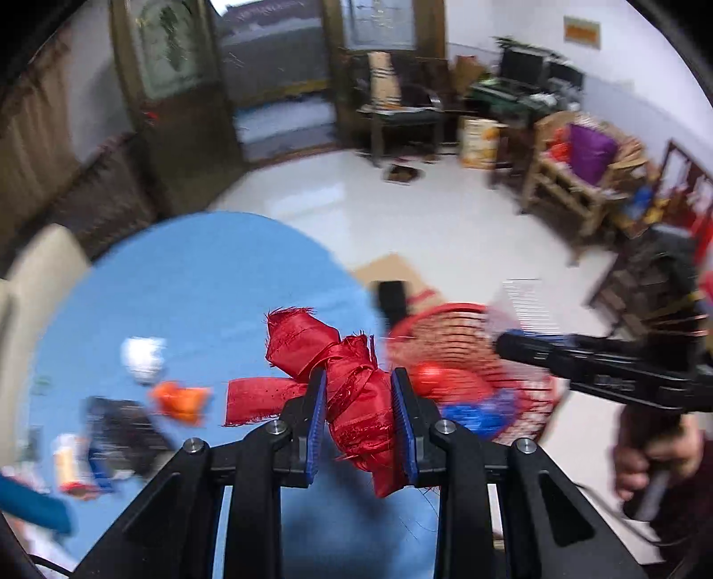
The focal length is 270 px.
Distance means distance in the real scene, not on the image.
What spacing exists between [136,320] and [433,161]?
244.7 cm

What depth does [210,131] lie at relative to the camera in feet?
5.50

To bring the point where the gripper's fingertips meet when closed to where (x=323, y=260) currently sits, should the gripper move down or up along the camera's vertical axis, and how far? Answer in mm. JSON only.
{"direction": "up", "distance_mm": 102}

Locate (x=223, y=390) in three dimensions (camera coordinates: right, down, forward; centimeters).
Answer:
(-15.4, 9.9, 28.3)

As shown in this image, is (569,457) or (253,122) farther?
(253,122)

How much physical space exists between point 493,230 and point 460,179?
2.266 feet

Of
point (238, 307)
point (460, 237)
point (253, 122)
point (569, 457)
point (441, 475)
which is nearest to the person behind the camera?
point (441, 475)

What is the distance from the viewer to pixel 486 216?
61.13 inches

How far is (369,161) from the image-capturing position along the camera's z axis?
219.5 centimetres

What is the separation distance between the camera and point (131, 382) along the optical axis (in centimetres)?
28.8

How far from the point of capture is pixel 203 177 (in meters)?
1.80

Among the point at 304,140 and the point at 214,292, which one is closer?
the point at 214,292

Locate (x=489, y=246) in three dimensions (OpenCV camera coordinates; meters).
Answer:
(0.730, -0.323, 1.366)

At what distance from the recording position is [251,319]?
34.2 centimetres

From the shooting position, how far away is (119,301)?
409mm

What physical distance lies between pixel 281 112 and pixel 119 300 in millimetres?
2650

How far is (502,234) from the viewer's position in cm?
142.8

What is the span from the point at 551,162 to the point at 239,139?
248.0 cm

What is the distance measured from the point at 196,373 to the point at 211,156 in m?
2.23

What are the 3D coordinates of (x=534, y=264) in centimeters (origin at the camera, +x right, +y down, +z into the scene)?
(96.7, -22.2, 125.8)

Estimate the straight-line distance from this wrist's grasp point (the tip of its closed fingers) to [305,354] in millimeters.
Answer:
31

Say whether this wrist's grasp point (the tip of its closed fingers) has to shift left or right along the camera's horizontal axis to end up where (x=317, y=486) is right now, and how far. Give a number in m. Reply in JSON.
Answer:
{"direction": "left", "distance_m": 0.036}

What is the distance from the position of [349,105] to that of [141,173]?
192.3 centimetres

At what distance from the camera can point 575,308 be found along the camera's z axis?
105.3 centimetres

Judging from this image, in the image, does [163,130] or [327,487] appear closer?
[327,487]

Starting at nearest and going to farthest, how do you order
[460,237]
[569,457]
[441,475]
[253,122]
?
[441,475] < [569,457] < [460,237] < [253,122]

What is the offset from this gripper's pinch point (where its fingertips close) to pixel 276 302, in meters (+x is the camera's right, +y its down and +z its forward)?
(-0.106, -0.039, 0.224)
